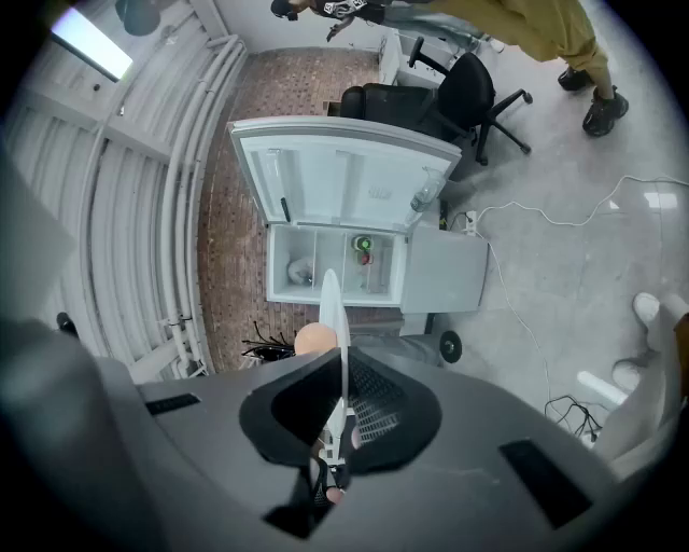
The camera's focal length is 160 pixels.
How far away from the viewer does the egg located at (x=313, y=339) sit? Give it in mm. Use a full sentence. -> From where the picture was taken, the egg located at (x=313, y=339) is about 136 mm away.
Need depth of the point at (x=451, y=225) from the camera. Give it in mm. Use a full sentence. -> In camera coordinates, the point at (x=451, y=225) has a depth of 1338 mm.
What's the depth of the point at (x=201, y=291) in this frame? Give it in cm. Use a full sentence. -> Relative to the camera, the point at (x=201, y=291) sits at a depth of 138.0 cm.
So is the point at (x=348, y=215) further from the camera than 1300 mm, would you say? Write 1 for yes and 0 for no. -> 0
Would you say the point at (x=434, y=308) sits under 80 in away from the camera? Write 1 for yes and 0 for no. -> 1
